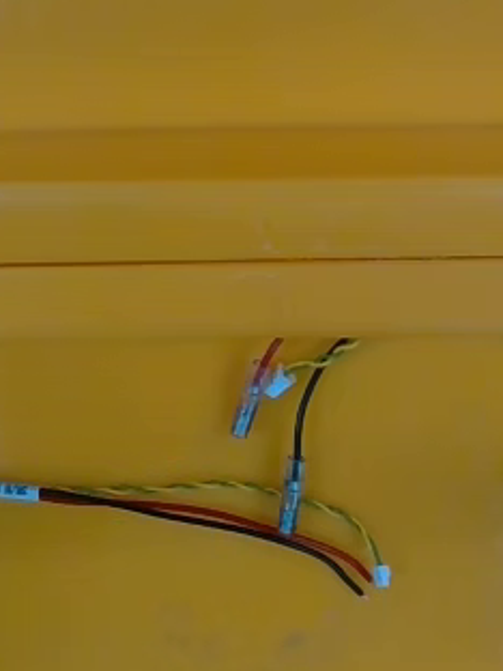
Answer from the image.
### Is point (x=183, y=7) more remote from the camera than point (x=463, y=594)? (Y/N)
N

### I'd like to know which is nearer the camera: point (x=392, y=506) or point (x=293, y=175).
point (x=293, y=175)

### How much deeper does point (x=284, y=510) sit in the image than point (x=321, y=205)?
about 8.0 cm

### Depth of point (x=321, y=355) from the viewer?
about 22.9 cm

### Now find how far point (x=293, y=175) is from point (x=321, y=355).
about 7.9 cm

